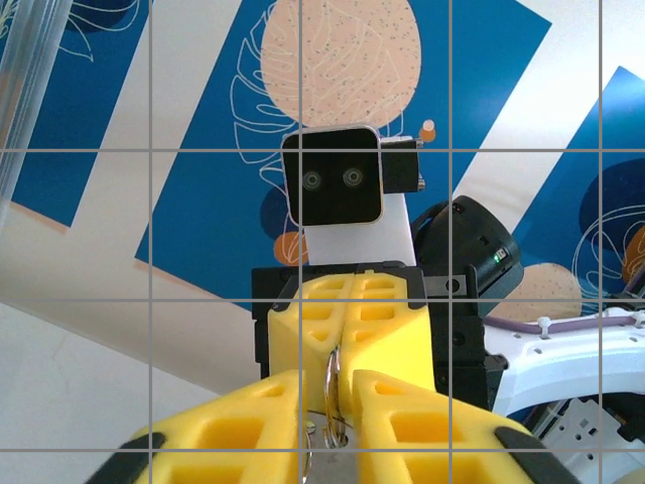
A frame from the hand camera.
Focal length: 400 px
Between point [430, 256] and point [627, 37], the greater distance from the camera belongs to point [627, 37].
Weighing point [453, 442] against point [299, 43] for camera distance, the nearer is point [453, 442].
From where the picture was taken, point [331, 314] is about 0.123 metres away.
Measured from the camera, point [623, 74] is 0.594 metres away.
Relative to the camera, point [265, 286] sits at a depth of 0.177 metres.
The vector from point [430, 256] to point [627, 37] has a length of 0.598 metres.
